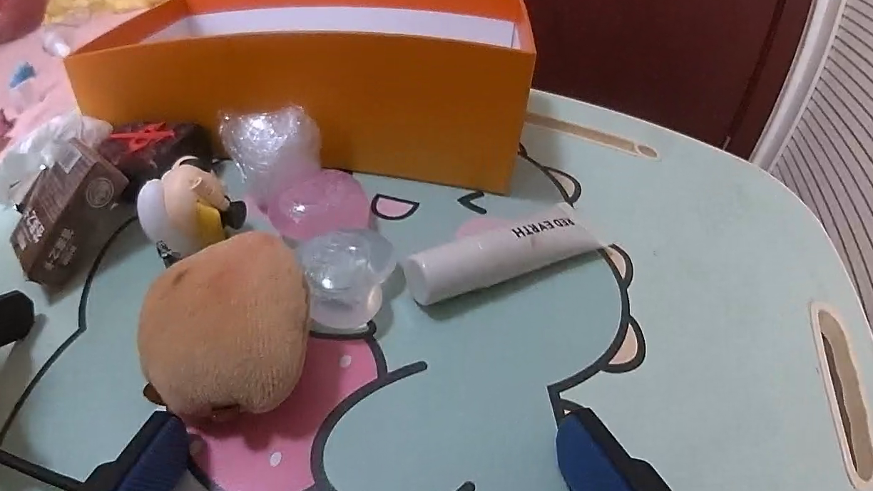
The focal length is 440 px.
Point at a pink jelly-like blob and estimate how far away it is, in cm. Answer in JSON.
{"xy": [330, 201], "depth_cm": 16.2}
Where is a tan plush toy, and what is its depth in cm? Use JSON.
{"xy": [223, 323], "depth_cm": 10.4}
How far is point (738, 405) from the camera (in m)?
0.115
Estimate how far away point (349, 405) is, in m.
0.122
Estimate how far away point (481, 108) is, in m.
0.157
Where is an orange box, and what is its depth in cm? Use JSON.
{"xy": [414, 78], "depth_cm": 15.3}
